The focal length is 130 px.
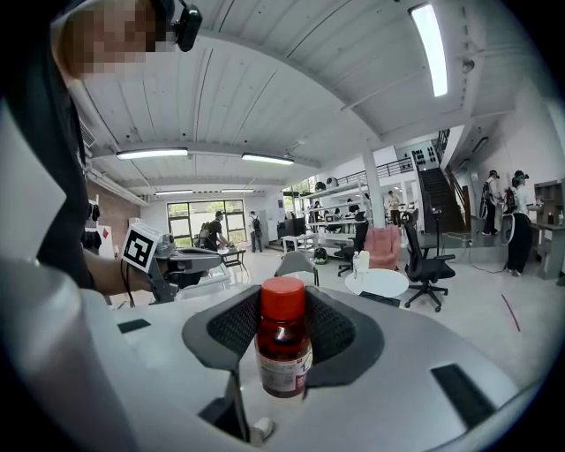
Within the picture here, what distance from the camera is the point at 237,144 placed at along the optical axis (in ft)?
8.089

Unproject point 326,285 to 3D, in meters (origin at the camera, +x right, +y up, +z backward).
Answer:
(0.773, -1.124, -2.202)

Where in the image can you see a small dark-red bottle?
[283, 345]

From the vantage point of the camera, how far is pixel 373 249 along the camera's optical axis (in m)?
2.236

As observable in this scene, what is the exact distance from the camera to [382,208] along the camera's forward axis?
8.625ft

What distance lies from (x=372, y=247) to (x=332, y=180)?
1977 millimetres

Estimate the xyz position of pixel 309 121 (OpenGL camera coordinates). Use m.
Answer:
(0.463, 1.765, -1.990)

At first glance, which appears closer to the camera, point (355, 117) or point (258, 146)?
point (355, 117)

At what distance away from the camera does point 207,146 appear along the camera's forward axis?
218.3 centimetres

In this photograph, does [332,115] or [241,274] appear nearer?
[332,115]

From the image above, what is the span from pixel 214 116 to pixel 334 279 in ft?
11.280

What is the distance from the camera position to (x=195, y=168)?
3092 millimetres

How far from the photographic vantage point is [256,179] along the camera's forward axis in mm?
4793

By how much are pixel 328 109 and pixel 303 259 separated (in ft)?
7.586

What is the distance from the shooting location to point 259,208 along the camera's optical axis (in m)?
5.862

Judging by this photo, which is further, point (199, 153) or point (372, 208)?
point (372, 208)

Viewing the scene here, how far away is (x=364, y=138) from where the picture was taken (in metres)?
2.473

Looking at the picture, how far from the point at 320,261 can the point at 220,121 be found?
3.531m
